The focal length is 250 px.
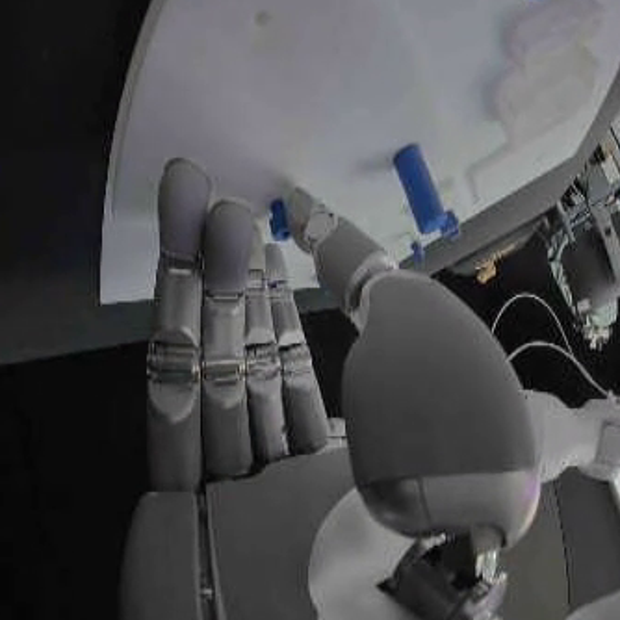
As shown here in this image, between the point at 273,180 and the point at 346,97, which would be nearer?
the point at 346,97

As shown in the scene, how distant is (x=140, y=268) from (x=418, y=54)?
182mm

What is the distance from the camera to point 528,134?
13.4 cm

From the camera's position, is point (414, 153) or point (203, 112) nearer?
point (203, 112)

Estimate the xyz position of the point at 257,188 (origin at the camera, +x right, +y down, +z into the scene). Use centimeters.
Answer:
(-2.9, -5.2, 12.7)

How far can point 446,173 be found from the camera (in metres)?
0.17

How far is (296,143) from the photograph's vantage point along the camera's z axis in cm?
10.8

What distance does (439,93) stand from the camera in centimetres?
9.7

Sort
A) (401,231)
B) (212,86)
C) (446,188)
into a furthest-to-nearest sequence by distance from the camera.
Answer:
1. (401,231)
2. (446,188)
3. (212,86)

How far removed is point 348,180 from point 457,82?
0.261ft

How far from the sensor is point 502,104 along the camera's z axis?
0.11m

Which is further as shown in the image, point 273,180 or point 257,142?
point 273,180

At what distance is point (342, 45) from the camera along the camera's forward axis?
0.07 m

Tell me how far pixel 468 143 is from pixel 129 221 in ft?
0.70

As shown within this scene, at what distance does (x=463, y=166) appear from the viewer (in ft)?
0.54

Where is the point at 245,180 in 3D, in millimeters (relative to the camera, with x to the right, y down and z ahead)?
(-33, -52, 119)

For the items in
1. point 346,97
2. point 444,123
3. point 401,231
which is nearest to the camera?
point 346,97

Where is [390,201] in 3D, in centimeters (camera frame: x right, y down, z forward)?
(6.4, -7.0, 18.7)

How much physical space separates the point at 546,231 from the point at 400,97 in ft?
5.52

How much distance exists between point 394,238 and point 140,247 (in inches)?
9.55

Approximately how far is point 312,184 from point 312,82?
60 mm

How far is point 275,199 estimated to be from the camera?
142 millimetres

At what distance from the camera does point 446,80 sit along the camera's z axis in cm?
9.0
